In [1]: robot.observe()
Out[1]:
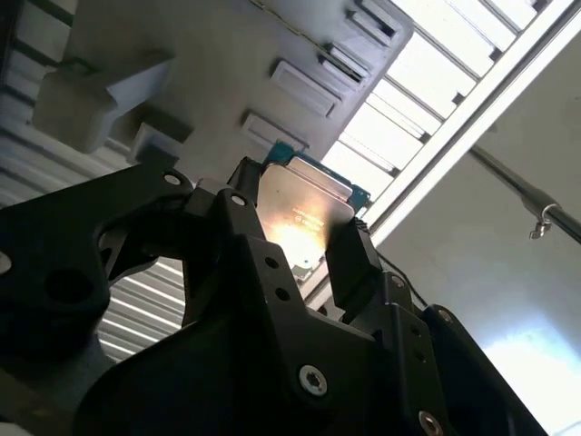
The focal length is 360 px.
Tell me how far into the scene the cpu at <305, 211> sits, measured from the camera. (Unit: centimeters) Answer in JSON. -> {"estimate_cm": 14.4}
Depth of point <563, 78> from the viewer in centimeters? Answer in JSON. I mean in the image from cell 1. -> {"estimate_cm": 107.5}
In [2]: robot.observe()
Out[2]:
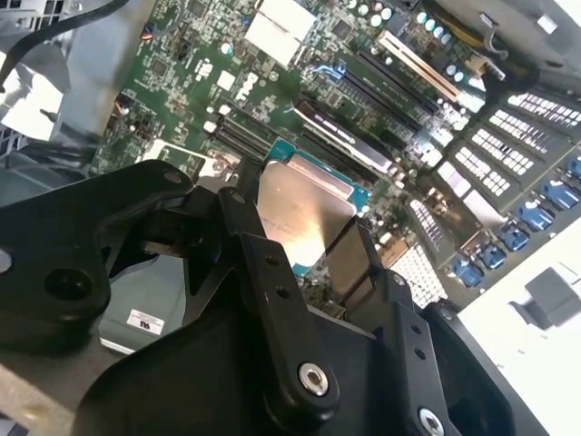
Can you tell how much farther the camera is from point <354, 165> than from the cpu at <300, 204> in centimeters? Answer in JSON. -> {"estimate_cm": 20.3}
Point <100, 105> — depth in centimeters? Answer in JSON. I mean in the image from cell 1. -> {"estimate_cm": 16.2}
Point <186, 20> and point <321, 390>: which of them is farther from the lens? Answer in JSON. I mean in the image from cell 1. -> {"estimate": "point <186, 20>"}
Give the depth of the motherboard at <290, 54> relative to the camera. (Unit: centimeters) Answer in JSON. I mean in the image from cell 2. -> {"estimate_cm": 30.0}
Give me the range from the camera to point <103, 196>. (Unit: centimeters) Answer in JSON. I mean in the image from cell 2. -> {"estimate_cm": 8.4}
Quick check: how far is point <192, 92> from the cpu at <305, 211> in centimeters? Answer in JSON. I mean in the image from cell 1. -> {"estimate_cm": 19.4}
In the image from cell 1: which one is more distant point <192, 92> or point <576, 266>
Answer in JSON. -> {"estimate": "point <576, 266>"}
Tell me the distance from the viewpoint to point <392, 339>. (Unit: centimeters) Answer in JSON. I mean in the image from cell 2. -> {"estimate_cm": 8.6}
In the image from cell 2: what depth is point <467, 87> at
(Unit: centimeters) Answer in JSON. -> {"estimate_cm": 31.3}
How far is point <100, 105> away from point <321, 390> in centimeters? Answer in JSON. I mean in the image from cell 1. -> {"estimate_cm": 15.8}
